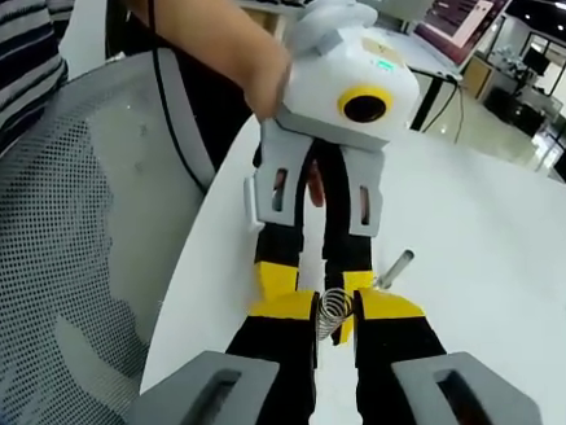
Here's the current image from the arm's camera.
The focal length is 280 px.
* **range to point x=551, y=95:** 294.7 cm
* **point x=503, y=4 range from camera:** 30.9 cm
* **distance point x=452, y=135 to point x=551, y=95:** 342.7 cm
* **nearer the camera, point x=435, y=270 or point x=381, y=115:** point x=381, y=115
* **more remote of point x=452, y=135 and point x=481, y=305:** point x=452, y=135
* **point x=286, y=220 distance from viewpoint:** 15.2 cm
